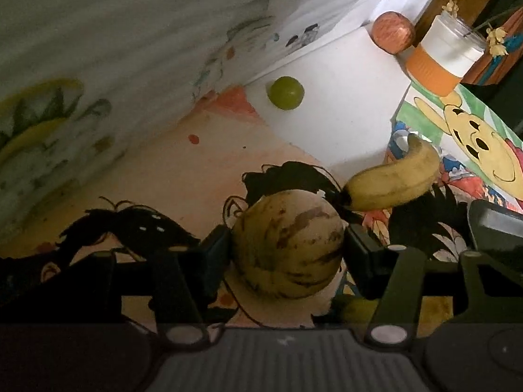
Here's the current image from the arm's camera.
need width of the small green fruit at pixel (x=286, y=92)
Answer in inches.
Roughly 1.1in.
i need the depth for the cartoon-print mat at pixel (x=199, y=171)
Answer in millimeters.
Roughly 194mm from the viewpoint.
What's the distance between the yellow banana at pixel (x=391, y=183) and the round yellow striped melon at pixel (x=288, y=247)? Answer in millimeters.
About 124mm, straight-line.
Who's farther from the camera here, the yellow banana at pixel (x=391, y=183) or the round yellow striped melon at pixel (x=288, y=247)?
I'd go with the yellow banana.
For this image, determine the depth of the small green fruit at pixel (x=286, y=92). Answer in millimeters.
It's about 269mm away.
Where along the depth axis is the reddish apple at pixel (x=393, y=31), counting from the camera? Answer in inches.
Looks like 18.3in.
